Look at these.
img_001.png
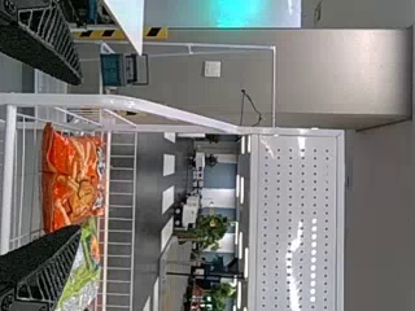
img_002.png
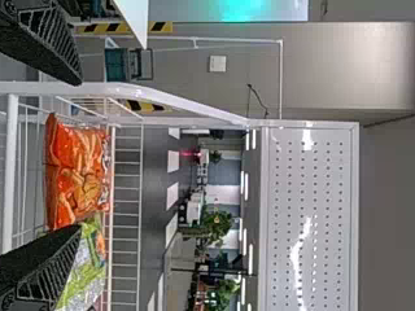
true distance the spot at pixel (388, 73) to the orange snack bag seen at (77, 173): 2.4 meters
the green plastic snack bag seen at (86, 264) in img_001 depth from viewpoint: 0.5 meters
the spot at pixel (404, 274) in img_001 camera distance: 2.2 meters
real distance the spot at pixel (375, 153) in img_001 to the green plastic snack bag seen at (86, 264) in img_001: 2.8 meters
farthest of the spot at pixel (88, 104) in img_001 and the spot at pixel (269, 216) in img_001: The spot at pixel (269, 216) in img_001
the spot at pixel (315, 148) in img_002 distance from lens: 0.6 meters
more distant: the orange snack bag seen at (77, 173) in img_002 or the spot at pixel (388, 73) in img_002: The spot at pixel (388, 73) in img_002
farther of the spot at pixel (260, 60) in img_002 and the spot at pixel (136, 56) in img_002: The spot at pixel (260, 60) in img_002
